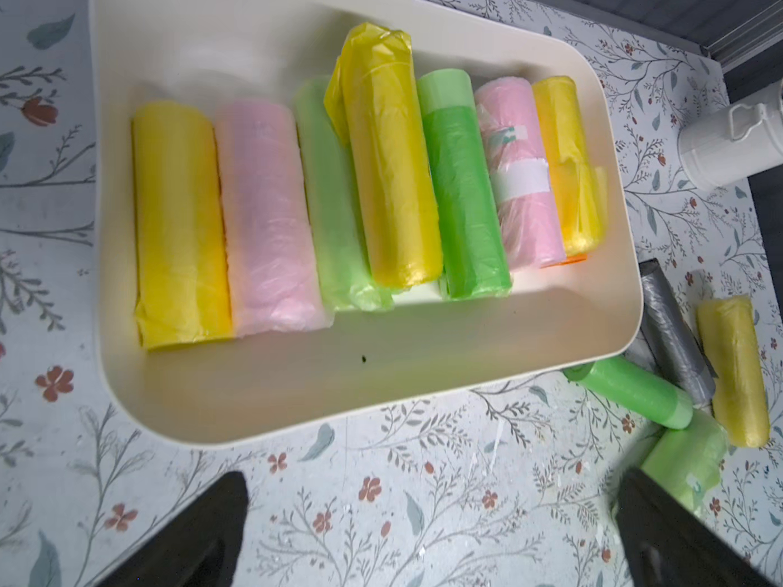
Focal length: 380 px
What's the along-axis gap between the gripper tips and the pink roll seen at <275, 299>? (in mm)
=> 124
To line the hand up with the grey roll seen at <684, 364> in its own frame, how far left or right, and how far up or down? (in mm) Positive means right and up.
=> (266, -164)
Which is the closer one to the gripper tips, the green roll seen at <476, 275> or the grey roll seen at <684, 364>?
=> green roll
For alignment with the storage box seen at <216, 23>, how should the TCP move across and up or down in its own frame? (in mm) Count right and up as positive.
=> (-142, 117)
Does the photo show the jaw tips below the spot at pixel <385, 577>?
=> no
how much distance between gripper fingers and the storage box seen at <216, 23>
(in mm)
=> 296
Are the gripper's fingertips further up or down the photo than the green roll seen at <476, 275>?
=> down
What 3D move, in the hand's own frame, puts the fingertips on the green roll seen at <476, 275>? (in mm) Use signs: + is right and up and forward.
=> (31, -21, 154)
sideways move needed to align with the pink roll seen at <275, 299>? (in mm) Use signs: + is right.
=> -88
